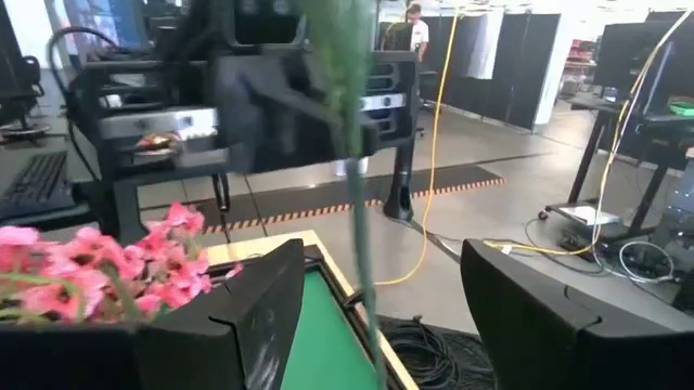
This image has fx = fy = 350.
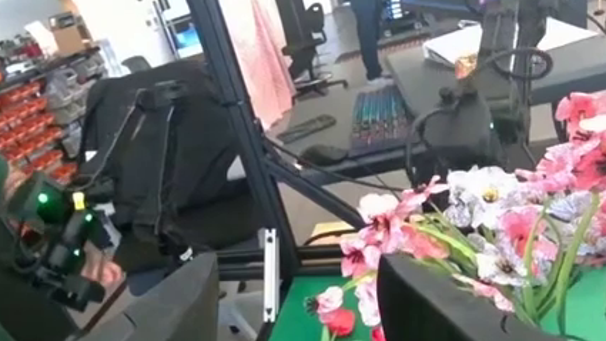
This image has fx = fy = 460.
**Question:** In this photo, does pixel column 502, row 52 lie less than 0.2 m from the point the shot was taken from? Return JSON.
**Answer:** {"answer": false}

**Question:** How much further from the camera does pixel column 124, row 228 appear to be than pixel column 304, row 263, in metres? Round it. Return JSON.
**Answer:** {"answer_m": 1.0}

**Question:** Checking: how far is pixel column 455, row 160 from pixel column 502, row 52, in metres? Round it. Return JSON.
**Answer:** {"answer_m": 0.2}

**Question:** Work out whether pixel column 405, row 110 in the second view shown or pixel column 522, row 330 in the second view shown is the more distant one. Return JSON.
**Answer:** {"answer": "pixel column 405, row 110 in the second view shown"}

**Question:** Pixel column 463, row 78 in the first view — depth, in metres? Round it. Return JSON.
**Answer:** {"answer_m": 5.9}

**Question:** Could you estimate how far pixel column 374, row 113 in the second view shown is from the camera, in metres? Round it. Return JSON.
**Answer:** {"answer_m": 1.3}

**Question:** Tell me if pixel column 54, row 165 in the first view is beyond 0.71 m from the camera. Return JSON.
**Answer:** {"answer": true}

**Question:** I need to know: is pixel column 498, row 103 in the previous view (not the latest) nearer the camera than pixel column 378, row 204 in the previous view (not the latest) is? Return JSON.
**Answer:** {"answer": false}

